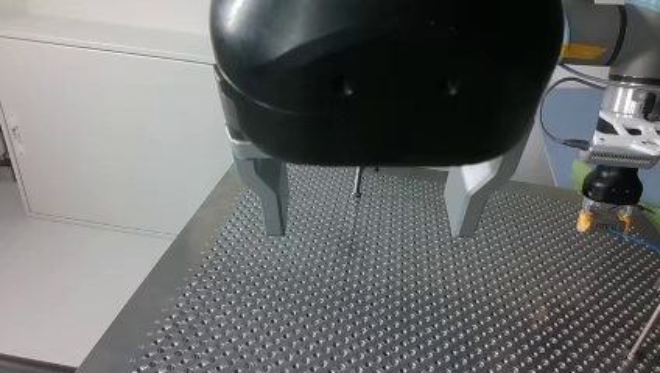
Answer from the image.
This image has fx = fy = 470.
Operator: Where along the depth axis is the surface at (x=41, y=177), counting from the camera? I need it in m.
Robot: approx. 1.78 metres
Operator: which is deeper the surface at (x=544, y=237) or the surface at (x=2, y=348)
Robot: the surface at (x=2, y=348)
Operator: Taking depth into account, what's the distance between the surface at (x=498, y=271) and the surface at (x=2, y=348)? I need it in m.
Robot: approx. 1.41 metres
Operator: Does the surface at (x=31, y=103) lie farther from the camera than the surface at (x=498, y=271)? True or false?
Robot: true
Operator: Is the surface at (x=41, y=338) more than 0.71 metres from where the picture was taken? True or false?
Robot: true
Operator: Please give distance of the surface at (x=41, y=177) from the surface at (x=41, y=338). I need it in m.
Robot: approx. 0.66 metres
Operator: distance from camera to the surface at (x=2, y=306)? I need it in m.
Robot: approx. 1.50 metres
